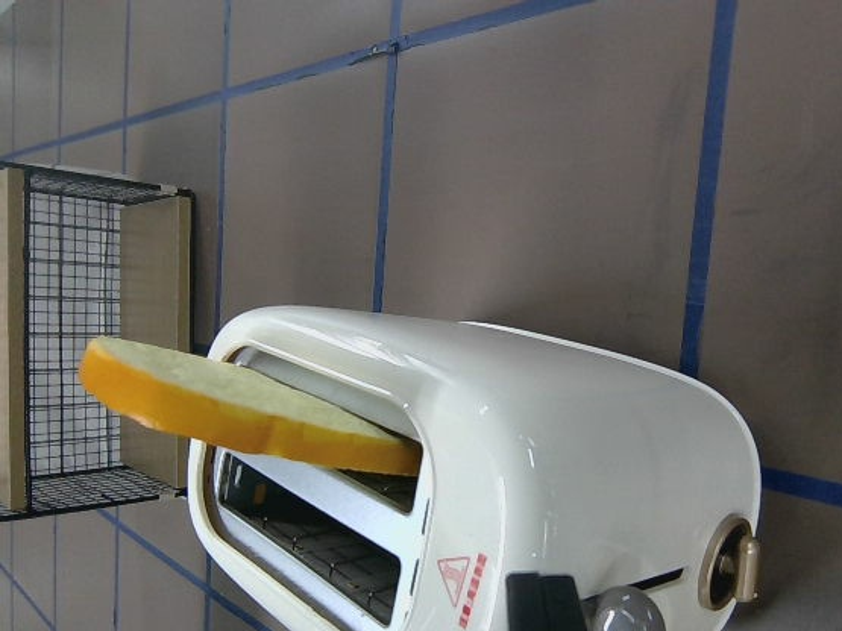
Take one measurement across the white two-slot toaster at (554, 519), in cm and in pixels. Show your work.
Actual size ≈ 25.2 cm
Edges: (190, 481), (752, 540)
Size in the image = √((752 − 190)² + (540 − 481)²) = 565 px
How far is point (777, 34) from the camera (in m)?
0.312
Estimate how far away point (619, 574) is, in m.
0.227
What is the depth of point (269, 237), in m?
0.608
